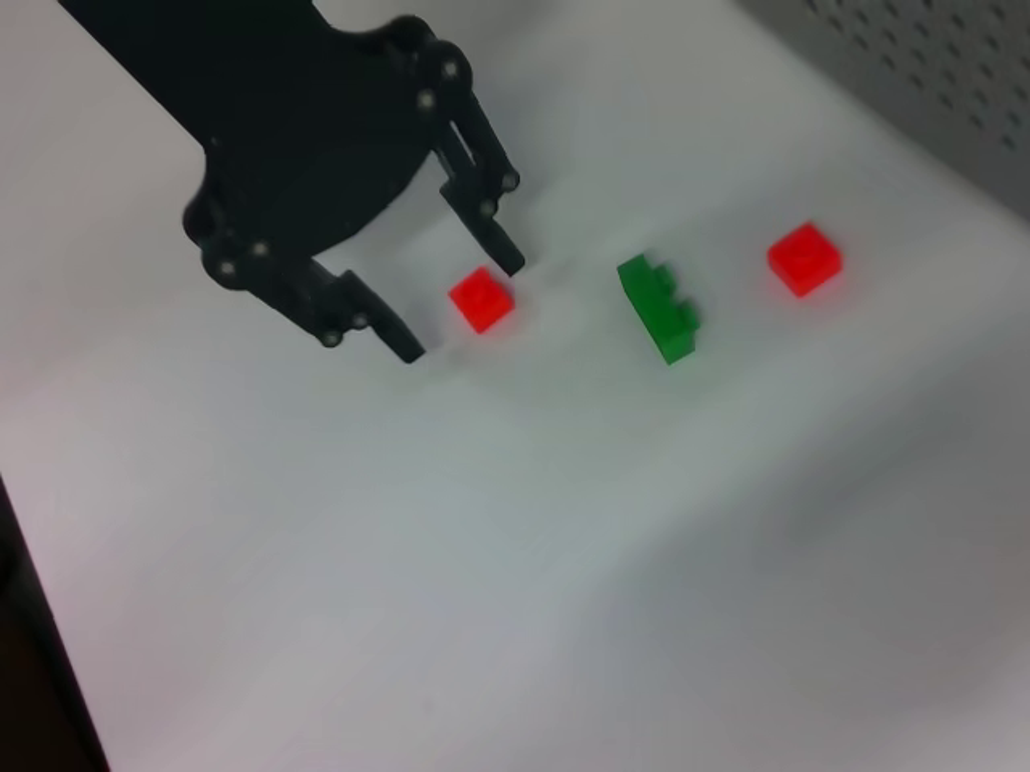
What's the red block @ (x=807, y=258)'s width?
A) 18mm
B) 29mm
A
What depth does the camera see the red block @ (x=807, y=258) at?
A) 293mm
B) 509mm
C) 168mm
A
